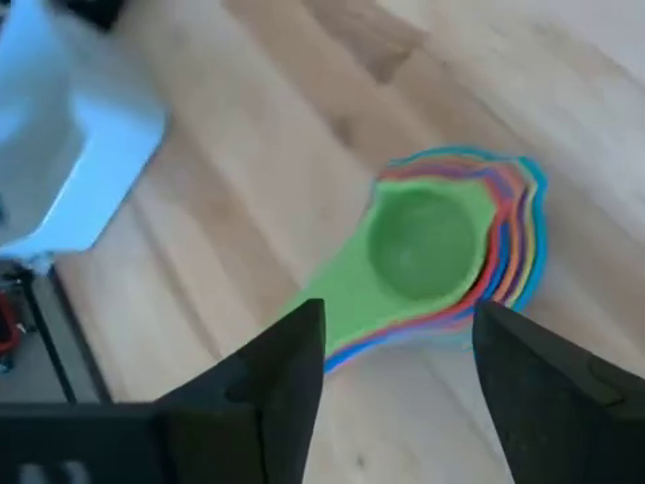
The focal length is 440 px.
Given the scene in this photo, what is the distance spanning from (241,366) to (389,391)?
20.8 centimetres

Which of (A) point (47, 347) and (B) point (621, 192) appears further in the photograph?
(A) point (47, 347)

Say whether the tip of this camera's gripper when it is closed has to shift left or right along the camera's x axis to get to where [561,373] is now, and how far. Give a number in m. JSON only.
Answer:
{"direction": "right", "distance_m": 0.017}

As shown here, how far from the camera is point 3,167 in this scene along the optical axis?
17.85 inches

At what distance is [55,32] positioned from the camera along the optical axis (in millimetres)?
343

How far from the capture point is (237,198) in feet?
1.116

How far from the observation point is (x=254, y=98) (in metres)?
0.335

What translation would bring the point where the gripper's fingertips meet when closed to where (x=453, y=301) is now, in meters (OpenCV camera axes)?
(0.032, 0.004, 0.061)

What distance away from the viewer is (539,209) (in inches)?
6.71

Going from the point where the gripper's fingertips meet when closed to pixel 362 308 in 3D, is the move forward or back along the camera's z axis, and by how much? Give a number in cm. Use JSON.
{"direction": "forward", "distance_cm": 8.2}

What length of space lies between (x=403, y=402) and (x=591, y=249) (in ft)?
0.440

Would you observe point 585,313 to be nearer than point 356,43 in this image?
Yes

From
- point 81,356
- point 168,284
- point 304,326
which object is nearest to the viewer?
point 304,326

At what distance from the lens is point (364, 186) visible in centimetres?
27.7

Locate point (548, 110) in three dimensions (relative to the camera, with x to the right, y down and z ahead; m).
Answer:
(0.117, -0.068, 0.216)

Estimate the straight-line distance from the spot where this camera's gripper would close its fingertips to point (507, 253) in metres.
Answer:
0.079

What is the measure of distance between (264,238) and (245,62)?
0.455ft

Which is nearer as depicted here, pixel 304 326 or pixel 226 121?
pixel 304 326

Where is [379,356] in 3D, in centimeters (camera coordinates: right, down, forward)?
(3.5, 7.0, 26.4)

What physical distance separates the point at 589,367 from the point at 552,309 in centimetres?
16.2

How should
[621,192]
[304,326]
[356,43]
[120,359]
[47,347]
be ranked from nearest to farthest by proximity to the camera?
1. [304,326]
2. [621,192]
3. [356,43]
4. [120,359]
5. [47,347]

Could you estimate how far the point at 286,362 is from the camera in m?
0.072

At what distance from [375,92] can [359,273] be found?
0.139 meters

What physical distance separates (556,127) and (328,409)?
0.216 meters

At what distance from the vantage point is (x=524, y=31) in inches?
8.85

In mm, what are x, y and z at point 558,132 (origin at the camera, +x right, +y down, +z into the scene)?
(121, -56, 213)

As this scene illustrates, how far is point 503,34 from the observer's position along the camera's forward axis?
231 millimetres
